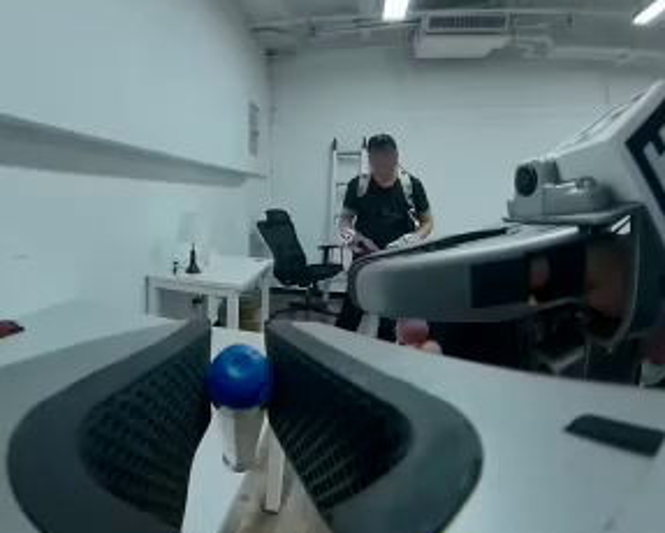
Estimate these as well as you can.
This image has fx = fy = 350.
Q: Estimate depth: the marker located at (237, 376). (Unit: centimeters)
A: 10.5 cm.
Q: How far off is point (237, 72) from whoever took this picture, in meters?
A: 2.523 m.
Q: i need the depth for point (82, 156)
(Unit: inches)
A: 44.0 in.
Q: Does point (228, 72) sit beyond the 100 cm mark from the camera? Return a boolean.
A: True
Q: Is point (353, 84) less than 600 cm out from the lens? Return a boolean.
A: True
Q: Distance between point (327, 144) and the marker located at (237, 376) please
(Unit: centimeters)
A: 396.0 cm.
